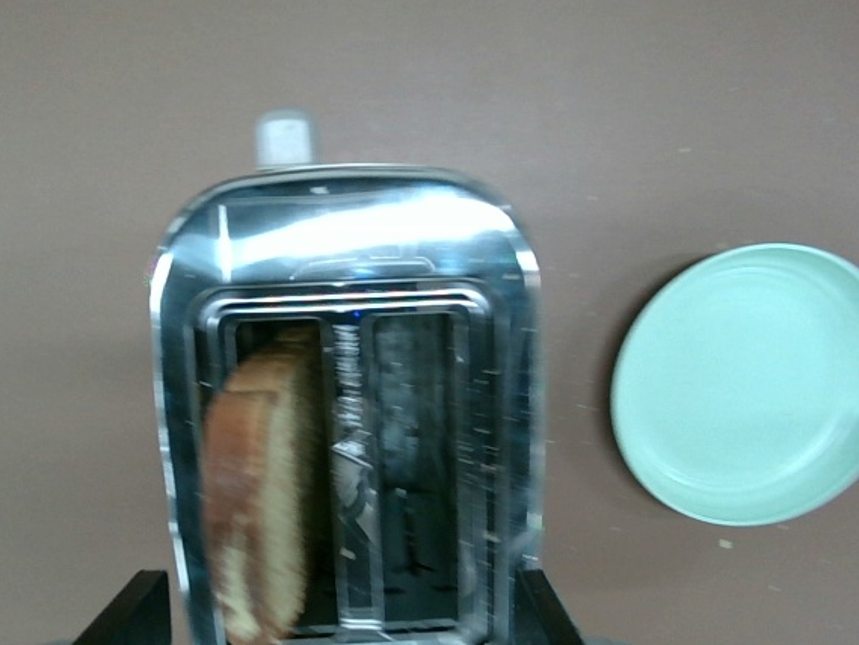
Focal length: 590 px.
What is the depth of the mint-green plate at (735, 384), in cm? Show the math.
True size ≈ 19.7 cm
Edge pixels: (735, 249), (735, 524)
Apparent size = 524 - 249 = 275 px
Depth = focal length · true size / apparent size = 590 · 19.7 / 275 = 42.3 cm
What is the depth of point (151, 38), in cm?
36.6
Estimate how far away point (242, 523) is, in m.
0.184
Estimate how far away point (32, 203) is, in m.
0.383
